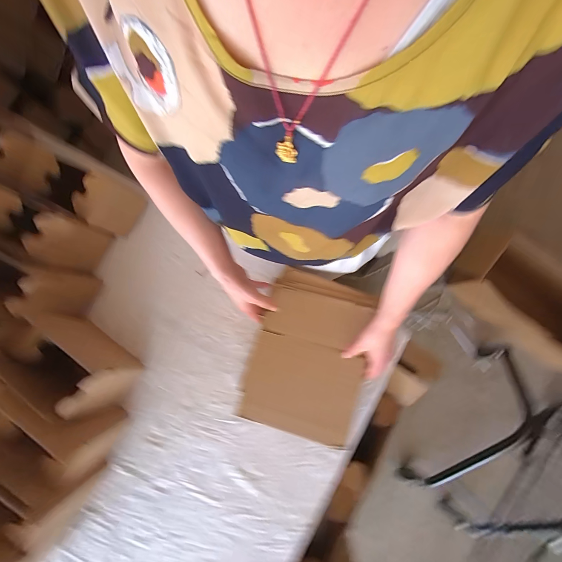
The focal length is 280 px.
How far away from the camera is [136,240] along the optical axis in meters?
0.708

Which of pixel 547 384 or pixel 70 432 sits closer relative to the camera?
pixel 70 432

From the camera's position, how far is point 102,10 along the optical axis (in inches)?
7.76

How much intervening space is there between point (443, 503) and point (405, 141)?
5.116 ft

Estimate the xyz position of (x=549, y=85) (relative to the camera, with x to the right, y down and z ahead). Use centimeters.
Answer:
(18.3, -13.3, 19.3)

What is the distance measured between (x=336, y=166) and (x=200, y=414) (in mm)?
611

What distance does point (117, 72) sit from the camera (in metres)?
0.235

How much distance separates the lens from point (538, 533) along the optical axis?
779mm

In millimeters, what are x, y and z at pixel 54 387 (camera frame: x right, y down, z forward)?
(-450, 211, 562)

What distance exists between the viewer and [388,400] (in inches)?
26.24

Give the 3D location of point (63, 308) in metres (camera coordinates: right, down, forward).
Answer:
(-0.471, 0.059, 0.611)

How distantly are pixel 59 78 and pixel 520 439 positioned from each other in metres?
2.123

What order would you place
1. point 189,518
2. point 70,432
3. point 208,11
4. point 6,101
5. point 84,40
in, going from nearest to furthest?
point 208,11, point 84,40, point 70,432, point 189,518, point 6,101

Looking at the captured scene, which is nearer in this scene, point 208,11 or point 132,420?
point 208,11

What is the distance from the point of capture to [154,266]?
68.8cm

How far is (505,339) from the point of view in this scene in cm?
126.8

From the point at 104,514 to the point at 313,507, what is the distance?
0.460 meters

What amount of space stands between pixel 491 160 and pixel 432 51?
144 mm

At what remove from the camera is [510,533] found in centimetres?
82.5

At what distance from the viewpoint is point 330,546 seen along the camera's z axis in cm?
67.0

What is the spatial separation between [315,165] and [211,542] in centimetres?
77.2

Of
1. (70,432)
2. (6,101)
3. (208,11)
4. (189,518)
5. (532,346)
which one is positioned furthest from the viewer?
(532,346)

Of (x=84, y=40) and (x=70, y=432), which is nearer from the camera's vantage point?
(x=84, y=40)
